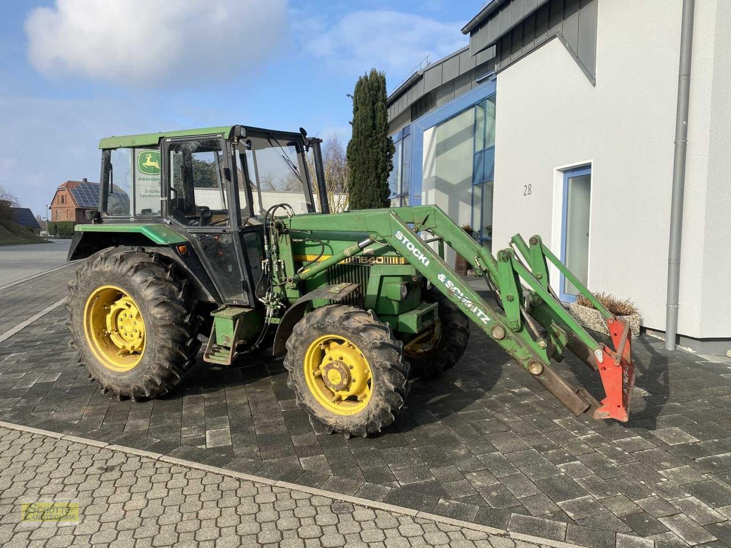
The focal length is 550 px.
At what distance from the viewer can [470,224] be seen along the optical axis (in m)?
15.2

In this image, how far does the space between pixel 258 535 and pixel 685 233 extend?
20.4 ft

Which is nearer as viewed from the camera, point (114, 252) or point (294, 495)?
point (294, 495)

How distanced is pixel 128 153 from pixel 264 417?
2.91 meters

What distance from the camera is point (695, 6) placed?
6.62 m

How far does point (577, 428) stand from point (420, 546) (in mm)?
2008

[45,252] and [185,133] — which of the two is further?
[45,252]

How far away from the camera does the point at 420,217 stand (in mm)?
4484

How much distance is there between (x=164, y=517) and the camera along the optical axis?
3174 mm

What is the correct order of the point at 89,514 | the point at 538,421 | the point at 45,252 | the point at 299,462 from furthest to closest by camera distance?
the point at 45,252, the point at 538,421, the point at 299,462, the point at 89,514

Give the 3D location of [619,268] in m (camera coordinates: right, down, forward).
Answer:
(3.67, -0.09, 7.92)

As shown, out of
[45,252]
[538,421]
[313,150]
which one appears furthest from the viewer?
[45,252]

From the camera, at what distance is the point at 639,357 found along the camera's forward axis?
6363mm

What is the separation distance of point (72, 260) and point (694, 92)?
7.44 m

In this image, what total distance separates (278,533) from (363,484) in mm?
681

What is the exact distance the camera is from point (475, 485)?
348 centimetres

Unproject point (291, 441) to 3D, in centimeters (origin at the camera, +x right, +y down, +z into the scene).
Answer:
(-56, 126, 414)

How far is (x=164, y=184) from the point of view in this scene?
515 cm

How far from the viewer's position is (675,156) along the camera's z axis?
676 centimetres

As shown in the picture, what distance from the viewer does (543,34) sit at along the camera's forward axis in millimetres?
9750

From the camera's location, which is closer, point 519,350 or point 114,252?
point 519,350

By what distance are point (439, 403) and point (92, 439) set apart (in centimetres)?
285

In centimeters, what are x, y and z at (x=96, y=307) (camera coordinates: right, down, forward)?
(-259, 33, 530)
